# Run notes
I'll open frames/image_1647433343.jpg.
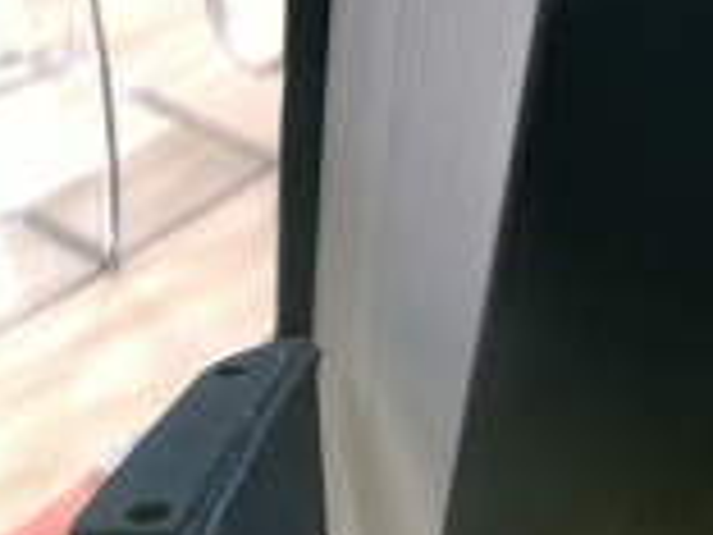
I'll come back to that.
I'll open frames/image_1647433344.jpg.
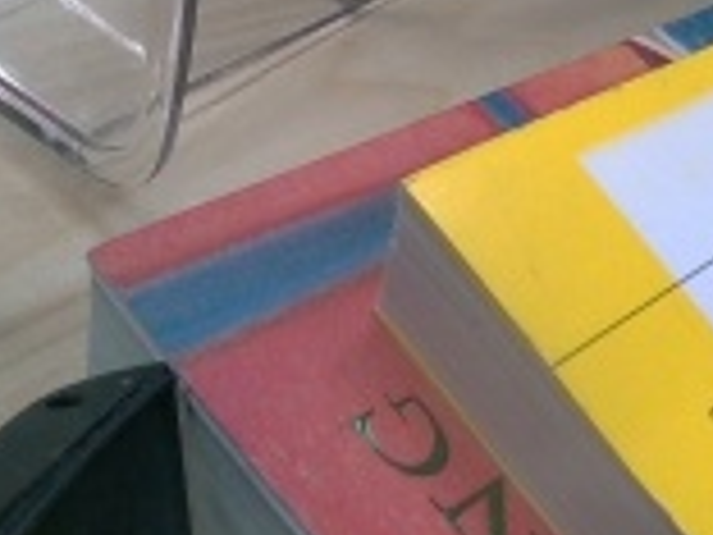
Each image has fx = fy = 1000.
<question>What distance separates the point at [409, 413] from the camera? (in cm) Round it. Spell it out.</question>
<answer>ten centimetres</answer>
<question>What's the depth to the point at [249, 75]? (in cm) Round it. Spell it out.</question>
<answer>twenty-one centimetres</answer>
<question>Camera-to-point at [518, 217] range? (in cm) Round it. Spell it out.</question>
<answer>ten centimetres</answer>
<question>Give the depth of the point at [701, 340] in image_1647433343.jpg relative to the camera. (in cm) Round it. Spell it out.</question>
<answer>eight centimetres</answer>
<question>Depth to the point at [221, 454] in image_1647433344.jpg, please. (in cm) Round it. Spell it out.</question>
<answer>nine centimetres</answer>
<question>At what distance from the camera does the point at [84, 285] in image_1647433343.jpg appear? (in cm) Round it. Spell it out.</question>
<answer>thirty-one centimetres</answer>
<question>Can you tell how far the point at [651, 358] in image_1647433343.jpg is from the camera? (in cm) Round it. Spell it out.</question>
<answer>eight centimetres</answer>
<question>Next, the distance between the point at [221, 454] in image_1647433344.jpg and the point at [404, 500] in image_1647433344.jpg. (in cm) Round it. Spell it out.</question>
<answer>two centimetres</answer>
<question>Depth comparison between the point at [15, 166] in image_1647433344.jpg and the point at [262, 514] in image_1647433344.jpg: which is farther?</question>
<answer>the point at [15, 166] in image_1647433344.jpg</answer>
